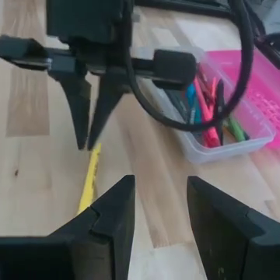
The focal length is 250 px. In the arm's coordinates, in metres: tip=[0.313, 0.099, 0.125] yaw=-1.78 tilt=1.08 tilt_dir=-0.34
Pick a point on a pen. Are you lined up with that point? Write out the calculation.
Pen: pixel (89, 175)
Spot straight below the gripper: (107, 270)
Offset right in the image ≈ -0.028 m
Offset up in the image ≈ 0.091 m
Image right, in the arm's axes = (cos(yaw), sin(yaw)) = (cos(-1.78), sin(-1.78)) = (-0.208, -0.978)
Image up, in the arm's axes = (-sin(yaw), cos(yaw)) = (0.978, -0.208)
Move = offset right × image right + offset up × image up = -0.028 × (-0.208, -0.978) + 0.091 × (0.978, -0.208) = (0.095, 0.008) m
New position = tip + move = (0.313, 0.099) + (0.095, 0.008) = (0.408, 0.107) m
Distance to move = √(0.095² + 0.008²) = 0.095 m
Lined up (within 0.02 m)? 0.095 ≥ 0.02, so no
